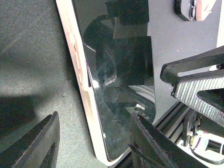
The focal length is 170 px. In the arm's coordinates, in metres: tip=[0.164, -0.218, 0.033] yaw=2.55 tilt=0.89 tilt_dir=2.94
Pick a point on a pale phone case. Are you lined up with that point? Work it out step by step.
Pale phone case: pixel (68, 42)
Spot straight below the gripper: (66, 111)
Gap right in the picture ≈ -0.002 m
Gap up in the picture ≈ 0.044 m
Picture right, in the arm's axes = (cos(yaw), sin(yaw)) = (cos(2.55), sin(2.55)) = (-0.830, 0.558)
Picture up, in the arm's axes = (-sin(yaw), cos(yaw)) = (-0.558, -0.830)
Move = gap right · picture right + gap up · picture up = -0.002 · (-0.830, 0.558) + 0.044 · (-0.558, -0.830) = (-0.023, -0.038) m
Target = tip + move = (0.164, -0.218) + (-0.023, -0.038) = (0.141, -0.256) m
Distance to move = √((-0.023)² + (-0.038)²) = 0.044 m
Lined up (within 0.02 m)? 0.044 ≥ 0.02, so no
